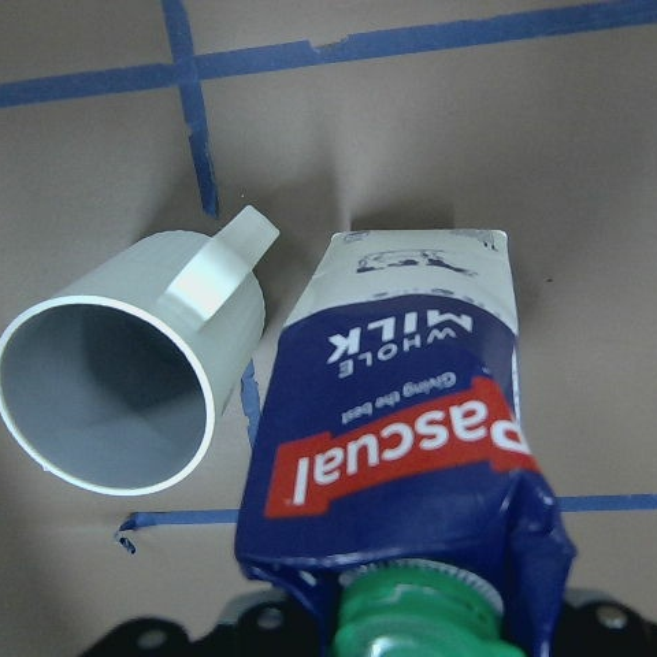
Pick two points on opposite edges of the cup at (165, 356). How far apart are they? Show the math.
True size ~ 11.6 cm
Edges: (21, 444), (262, 298)
Size in the image = sqrt((262 - 21)**2 + (444 - 298)**2) = 282 px
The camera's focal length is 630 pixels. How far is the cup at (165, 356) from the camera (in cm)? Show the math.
Distance = focal length * true size / size in the image = 630 * 11.6 / 282 = 25.9 cm
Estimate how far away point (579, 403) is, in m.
0.316
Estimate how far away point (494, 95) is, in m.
0.262
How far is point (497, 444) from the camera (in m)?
0.123
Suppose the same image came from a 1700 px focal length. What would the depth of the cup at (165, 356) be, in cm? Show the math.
Distance = focal length * true size / size in the image = 1700 * 11.6 / 282 = 69.9 cm
